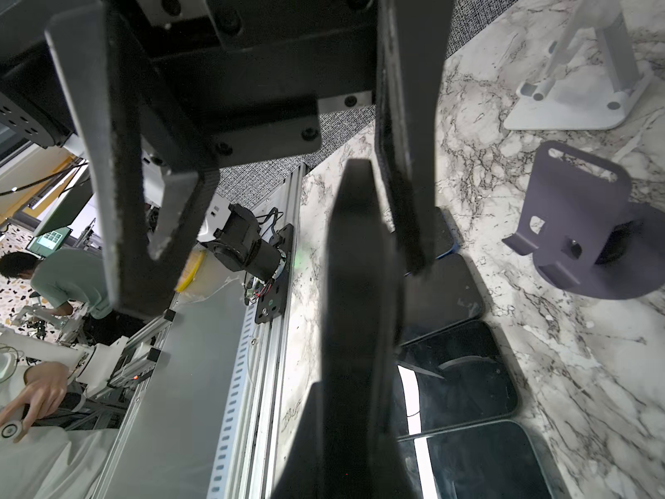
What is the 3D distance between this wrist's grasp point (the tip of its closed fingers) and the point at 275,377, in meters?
0.339

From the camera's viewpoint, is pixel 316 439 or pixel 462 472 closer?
pixel 316 439

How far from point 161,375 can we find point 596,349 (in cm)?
78.1

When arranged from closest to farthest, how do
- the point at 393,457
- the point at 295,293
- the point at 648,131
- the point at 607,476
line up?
1. the point at 393,457
2. the point at 607,476
3. the point at 648,131
4. the point at 295,293

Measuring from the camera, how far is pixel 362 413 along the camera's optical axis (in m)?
0.051

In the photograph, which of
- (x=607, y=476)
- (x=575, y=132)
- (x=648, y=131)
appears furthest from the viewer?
(x=575, y=132)

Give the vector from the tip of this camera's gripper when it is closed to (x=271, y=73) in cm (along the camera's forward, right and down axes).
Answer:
(0.8, -2.1, -11.0)

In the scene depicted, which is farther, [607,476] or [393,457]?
[607,476]

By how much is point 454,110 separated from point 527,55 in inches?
4.12

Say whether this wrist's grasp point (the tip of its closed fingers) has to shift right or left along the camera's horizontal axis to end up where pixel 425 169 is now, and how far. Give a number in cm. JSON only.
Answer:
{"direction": "right", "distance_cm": 2.4}

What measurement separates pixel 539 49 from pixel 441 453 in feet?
1.536

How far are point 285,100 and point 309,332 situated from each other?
0.334 meters

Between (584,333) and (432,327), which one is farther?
(432,327)

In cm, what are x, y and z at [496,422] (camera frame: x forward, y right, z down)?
(20.9, 11.9, 11.7)

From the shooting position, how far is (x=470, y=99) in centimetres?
41.5

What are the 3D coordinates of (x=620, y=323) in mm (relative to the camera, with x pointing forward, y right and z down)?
(198, 199, 48)

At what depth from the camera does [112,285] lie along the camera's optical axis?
0.215 ft

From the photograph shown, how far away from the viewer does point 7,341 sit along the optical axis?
0.703 metres

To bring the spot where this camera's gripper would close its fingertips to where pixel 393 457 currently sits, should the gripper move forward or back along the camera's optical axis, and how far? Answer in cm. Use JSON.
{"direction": "back", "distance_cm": 3.0}

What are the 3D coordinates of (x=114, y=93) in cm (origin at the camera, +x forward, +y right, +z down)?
(7.0, -5.7, -3.8)

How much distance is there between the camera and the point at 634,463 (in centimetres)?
16.7

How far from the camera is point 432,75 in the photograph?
6.6 centimetres

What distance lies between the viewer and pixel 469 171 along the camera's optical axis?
35.1 centimetres

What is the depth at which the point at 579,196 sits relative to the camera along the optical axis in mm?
175

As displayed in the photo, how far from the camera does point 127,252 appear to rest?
0.068m

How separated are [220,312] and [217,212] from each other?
279 mm

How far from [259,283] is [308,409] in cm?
49.0
